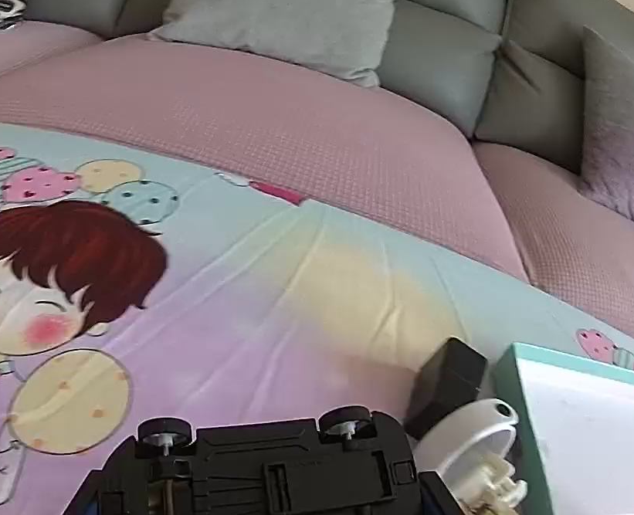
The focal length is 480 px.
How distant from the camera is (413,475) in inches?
3.92

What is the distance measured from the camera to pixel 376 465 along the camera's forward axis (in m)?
0.100

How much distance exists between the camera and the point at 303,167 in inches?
19.34

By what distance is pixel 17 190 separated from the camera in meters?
0.315

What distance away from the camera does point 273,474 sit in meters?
0.096

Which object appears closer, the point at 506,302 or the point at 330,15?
the point at 506,302

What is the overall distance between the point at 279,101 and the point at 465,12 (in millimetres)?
591

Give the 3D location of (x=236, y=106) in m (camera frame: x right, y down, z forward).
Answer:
(-0.093, -0.190, 0.561)

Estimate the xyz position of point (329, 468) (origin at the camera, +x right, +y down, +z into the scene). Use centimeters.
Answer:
(0.3, 4.6, 9.8)

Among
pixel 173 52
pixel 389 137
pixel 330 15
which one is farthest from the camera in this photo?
pixel 330 15

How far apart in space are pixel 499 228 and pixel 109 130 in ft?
1.518

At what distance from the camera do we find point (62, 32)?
811 mm

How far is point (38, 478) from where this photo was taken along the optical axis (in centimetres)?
16.9

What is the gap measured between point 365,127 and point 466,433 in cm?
48.0

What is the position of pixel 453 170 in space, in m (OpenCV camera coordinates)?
(0.186, -0.123, 0.624)

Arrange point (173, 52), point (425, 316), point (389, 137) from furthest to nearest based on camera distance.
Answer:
point (173, 52) > point (389, 137) > point (425, 316)

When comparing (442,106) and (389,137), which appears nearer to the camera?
(389,137)

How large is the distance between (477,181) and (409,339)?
1.321 ft

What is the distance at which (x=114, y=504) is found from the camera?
8.6 centimetres

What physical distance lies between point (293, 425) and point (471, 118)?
3.185 ft

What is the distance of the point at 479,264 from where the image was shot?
0.438 m

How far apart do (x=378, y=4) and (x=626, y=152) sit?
1.760ft

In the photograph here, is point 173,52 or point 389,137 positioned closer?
point 389,137
